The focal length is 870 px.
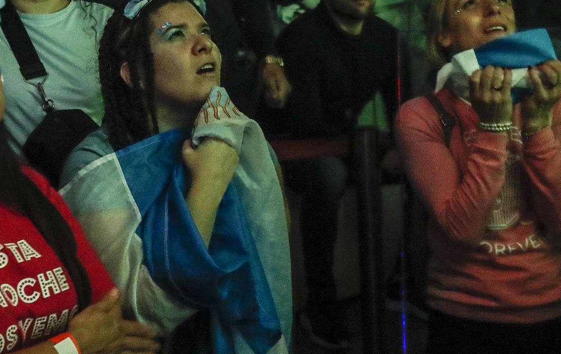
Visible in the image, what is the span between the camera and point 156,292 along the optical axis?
55.9 inches

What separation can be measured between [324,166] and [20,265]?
1.22m

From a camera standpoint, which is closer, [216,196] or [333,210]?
[216,196]

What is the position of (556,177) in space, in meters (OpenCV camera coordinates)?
(0.53, 0.00, 1.70)

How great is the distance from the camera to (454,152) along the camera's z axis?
175cm

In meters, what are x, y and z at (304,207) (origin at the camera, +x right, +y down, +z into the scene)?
(0.06, 0.08, 2.29)

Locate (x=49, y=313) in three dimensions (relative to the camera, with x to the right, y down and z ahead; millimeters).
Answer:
(-316, 186, 1177)

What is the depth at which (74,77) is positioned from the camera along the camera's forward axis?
1.63 metres

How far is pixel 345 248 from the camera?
240cm

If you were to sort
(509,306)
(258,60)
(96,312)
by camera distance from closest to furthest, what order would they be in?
(96,312) → (509,306) → (258,60)

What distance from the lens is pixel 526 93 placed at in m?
1.71

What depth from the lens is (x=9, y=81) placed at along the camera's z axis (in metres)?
1.53

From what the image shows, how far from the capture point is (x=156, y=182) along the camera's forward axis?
147cm

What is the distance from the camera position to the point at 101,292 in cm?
129

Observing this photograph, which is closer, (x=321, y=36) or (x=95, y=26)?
(x=95, y=26)

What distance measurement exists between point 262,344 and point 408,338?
543mm

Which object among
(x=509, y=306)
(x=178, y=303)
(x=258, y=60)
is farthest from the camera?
(x=258, y=60)

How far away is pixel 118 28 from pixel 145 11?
65 millimetres

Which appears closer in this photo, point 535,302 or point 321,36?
point 535,302

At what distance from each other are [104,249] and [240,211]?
248 mm

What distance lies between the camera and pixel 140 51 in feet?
5.00

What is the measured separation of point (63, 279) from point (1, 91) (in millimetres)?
279

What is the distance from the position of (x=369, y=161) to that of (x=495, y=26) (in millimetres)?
383
